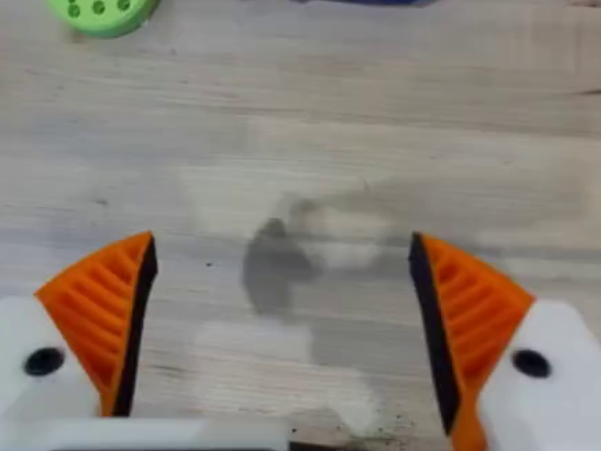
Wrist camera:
Give me the depth of pixel (166, 352). Give it in centimeters. Just the number.
Answer: 38.9
How far would I have to move to get from pixel (97, 126) to pixel (383, 91) in a straight line (centimeters)? Just the number.
Answer: 22.0
From the camera's point of view, is pixel (506, 79) more than 70 cm away? Answer yes or no.
Answer: no
Tell me how far it is between pixel (166, 352) and pixel (506, 79). Give it in centimeters. Just the number.
Answer: 32.5
is pixel (383, 91) further away than 20 cm from cam
Answer yes or no.
Answer: yes
Distance between pixel (563, 42) and pixel (236, 61) please
Give it in centimeters. Just the number.
Answer: 23.4
Find the depth of pixel (236, 61). Give it in centimeters. Just the number.
Answer: 37.8
Find the distance between pixel (498, 225) and the camera. Give it in centimeters. Just the number.
Answer: 37.0
